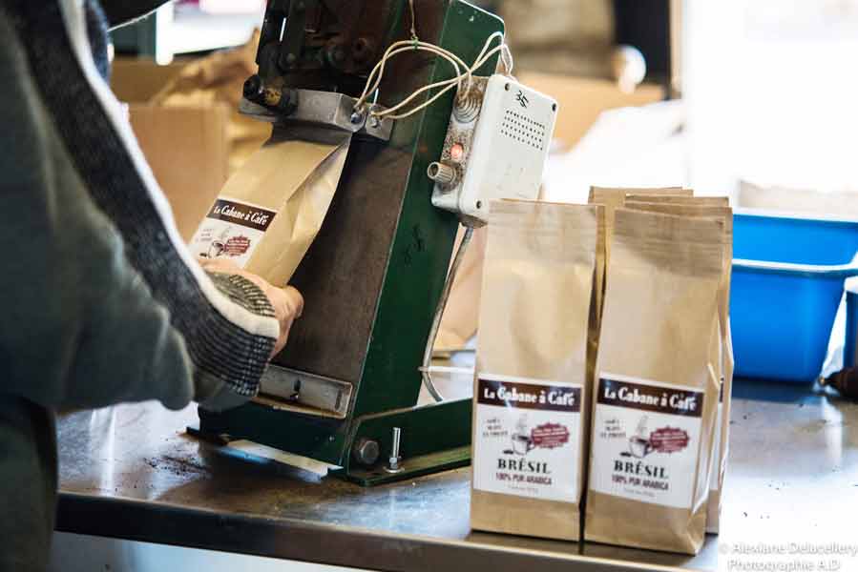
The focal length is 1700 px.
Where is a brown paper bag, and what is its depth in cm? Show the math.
Location: (656, 383)
Edge pixels: (644, 546), (667, 214)
Apparent size = √((667 − 644)² + (546 − 214)²) = 333 px
Actual size ≈ 25.6 cm
Depth = focal length × actual size ÷ apparent size = 1700 × 25.6 ÷ 333 = 130.7 cm
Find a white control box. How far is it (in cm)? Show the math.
Location: (494, 147)
Edge pixels: (454, 212), (531, 90)
Apparent size = √((531 − 454)² + (212 − 90)²) = 144 px
Actual size ≈ 12.5 cm
Depth = focal length × actual size ÷ apparent size = 1700 × 12.5 ÷ 144 = 147.6 cm
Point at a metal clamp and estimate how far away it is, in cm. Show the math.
Location: (324, 114)
Edge pixels: (239, 105), (391, 122)
Apparent size = √((391 − 239)² + (122 − 105)²) = 153 px
Actual size ≈ 13.3 cm
Depth = focal length × actual size ÷ apparent size = 1700 × 13.3 ÷ 153 = 147.8 cm
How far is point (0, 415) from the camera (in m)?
1.239
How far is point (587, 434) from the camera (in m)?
1.336
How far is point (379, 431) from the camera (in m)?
1.484
